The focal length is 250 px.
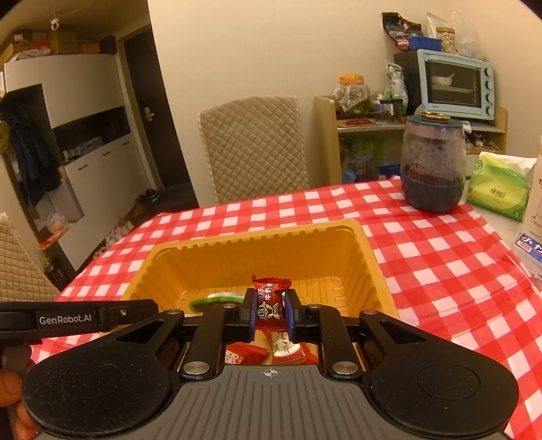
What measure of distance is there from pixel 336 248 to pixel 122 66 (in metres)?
3.388

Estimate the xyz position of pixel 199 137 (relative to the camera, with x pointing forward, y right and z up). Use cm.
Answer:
(127.3, -38.8, 52.6)

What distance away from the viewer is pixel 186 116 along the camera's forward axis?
3.941 feet

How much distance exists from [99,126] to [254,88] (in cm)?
219.8

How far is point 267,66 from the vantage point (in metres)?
1.056

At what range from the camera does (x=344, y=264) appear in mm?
294

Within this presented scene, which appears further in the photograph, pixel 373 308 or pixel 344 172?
pixel 344 172

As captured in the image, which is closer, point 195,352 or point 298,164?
point 195,352

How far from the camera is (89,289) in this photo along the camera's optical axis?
38.1cm

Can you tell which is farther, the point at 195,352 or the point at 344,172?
the point at 344,172

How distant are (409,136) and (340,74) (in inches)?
36.90

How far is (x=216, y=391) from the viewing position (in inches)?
1.89

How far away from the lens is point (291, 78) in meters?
1.082

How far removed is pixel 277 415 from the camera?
4.1 centimetres

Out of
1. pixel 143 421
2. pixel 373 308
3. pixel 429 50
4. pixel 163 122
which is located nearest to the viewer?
pixel 143 421

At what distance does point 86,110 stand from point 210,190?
184.9 cm

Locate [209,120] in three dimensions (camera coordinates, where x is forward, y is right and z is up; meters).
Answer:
(0.993, -0.262, 0.492)

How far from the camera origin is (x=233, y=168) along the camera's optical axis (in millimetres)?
1096

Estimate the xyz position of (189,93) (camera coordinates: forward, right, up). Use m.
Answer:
(1.136, -0.428, 0.739)

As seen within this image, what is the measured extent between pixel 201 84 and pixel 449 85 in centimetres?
121.3

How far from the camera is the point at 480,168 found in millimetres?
359

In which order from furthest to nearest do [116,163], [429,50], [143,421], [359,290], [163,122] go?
[163,122], [116,163], [429,50], [359,290], [143,421]

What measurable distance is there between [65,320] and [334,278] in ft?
0.944
